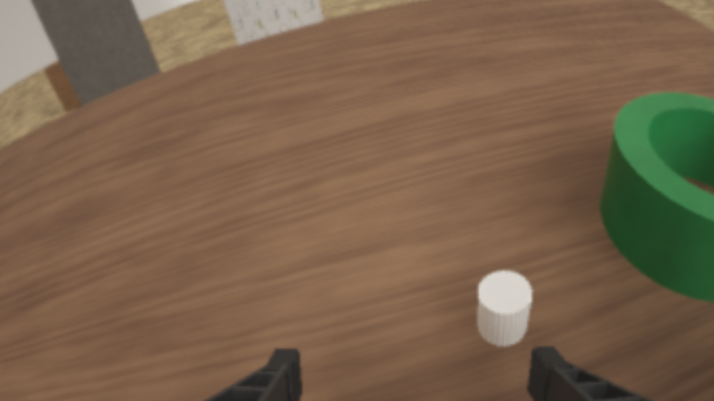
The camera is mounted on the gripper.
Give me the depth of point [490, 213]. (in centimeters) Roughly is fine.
Somewhere near 24 centimeters.
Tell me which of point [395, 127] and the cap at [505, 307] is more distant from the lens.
Point [395, 127] is the more distant one.
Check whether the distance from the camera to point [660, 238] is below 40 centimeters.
Yep
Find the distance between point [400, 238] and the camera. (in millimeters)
Maybe 237 millimeters.
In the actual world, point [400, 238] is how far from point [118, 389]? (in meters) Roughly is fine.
Approximately 0.16 meters.
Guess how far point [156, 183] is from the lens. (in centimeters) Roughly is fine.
Depth: 33 centimeters.
